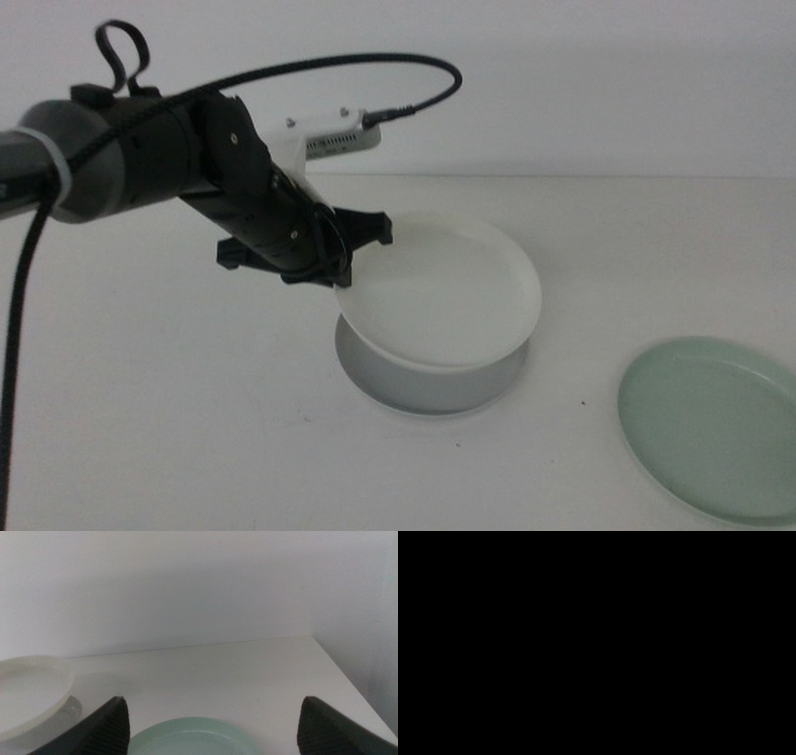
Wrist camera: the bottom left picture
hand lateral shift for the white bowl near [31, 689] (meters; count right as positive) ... -0.27
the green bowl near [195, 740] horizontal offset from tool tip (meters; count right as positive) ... -0.01
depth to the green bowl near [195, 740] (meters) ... 0.38
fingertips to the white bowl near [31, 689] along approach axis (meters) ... 0.28
